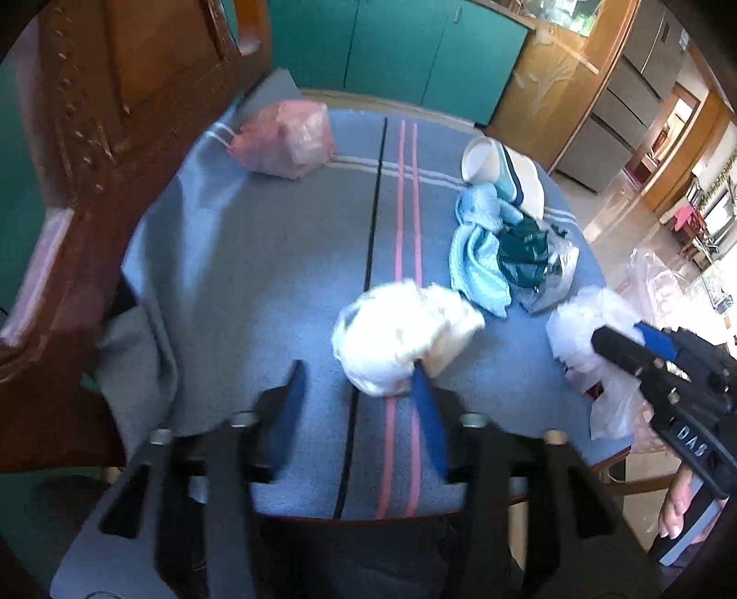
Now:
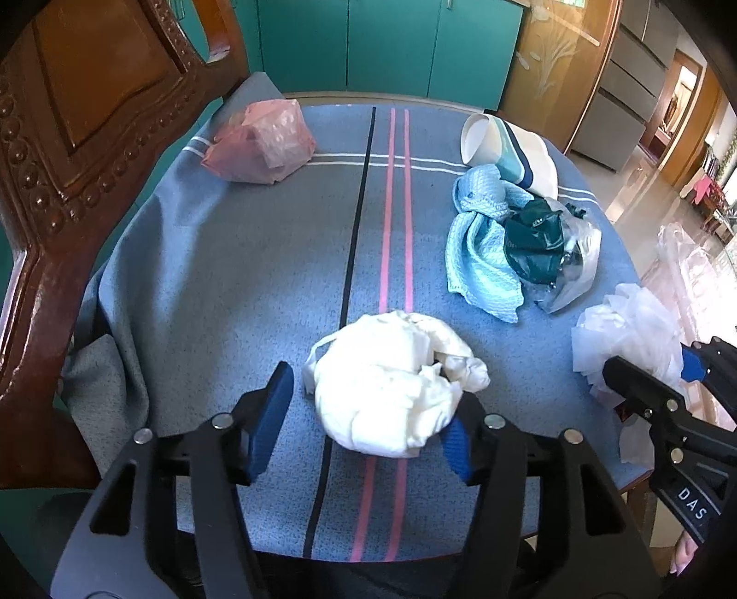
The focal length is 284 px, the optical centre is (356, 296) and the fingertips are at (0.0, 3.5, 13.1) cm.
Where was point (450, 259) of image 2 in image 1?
[454, 262]
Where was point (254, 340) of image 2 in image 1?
[283, 318]
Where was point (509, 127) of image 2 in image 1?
[507, 152]
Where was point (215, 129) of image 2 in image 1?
[241, 120]
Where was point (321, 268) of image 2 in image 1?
[341, 259]
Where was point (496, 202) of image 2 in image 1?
[493, 218]
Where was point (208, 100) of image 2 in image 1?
[237, 90]
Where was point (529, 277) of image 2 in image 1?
[517, 282]
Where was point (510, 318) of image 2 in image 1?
[500, 313]
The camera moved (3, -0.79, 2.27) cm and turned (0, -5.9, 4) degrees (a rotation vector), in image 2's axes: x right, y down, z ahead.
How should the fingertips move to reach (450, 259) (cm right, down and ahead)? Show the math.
Match in image 1: (454, 262)
Lens distortion: small
With the camera's turn undone = (454, 262) rotated by (0, 5.9, -4) degrees = (485, 252)
Parallax in x = 485 - 450 = 35 px
Pixels from centre = 485 - 356 = 129 px
Depth = (focal length * move right - pixels from centre * move ahead) / parallax = (284 * 3 - 129 * 2.27) / 35 = (852 - 292.83) / 35 = 559.17 / 35 = 16.0 cm
Right of the camera ~ 5.6 cm
Down from the camera ~ -2.2 cm
From the fingertips = (right, down, depth) - fingertips = (5.6, -2.2, 16.0) - (0.0, 3.5, 13.1) = (5.6, -5.7, 2.9) cm
Between the fingers? no
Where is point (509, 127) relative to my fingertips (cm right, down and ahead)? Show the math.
Match in image 1: (507, 152)
Lens distortion: too large to triangulate
Depth by eye ~ 20.0 cm
Right of the camera ~ 14.3 cm
Down from the camera ~ -15.7 cm
From the fingertips = (right, down, depth) - fingertips = (14.3, -15.7, 20.0) - (0.0, 3.5, 13.1) = (14.3, -19.2, 6.9) cm
Between the fingers? no
